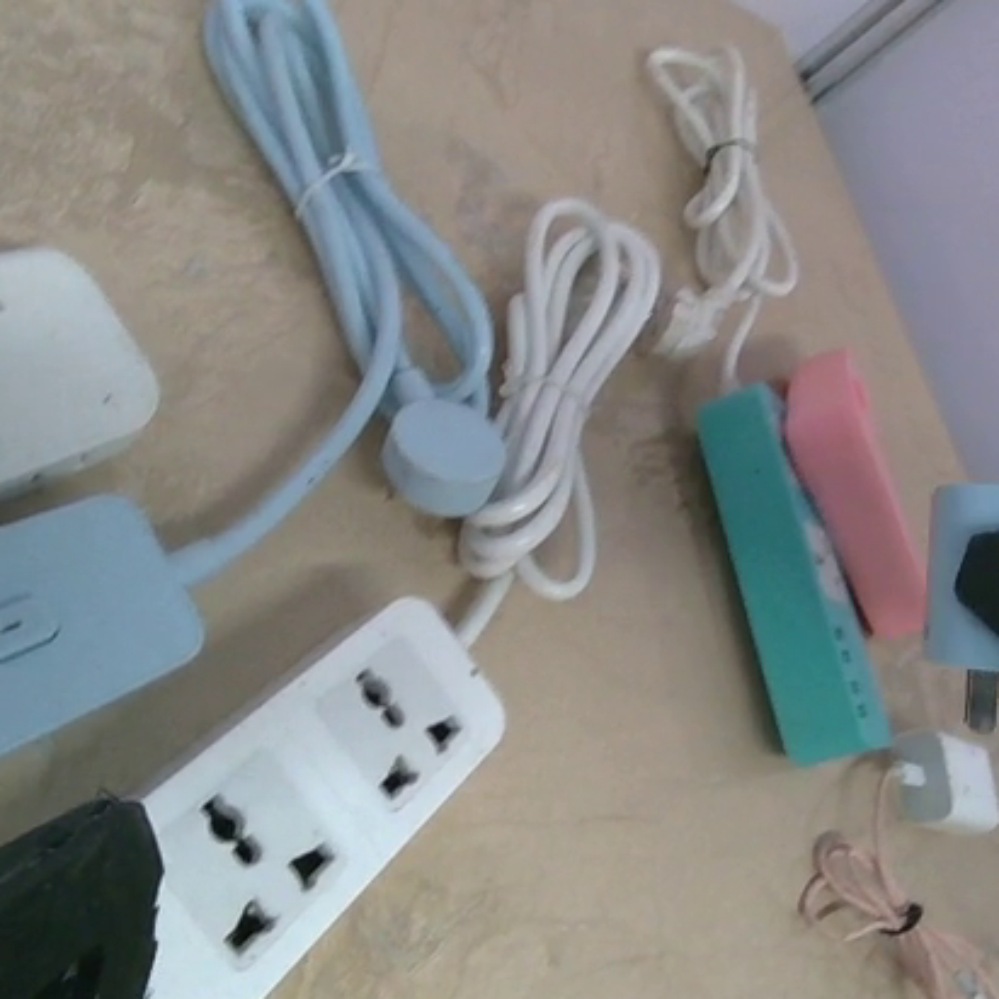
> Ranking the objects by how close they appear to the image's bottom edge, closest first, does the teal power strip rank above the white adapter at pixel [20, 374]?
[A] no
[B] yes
B
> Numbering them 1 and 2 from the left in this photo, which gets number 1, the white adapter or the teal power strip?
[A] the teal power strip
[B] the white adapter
B
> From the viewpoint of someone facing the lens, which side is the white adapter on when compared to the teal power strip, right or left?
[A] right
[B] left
A
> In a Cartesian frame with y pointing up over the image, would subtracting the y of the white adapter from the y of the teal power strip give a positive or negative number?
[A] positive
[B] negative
B
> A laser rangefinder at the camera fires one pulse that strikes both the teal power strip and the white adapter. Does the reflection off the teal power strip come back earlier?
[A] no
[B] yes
A
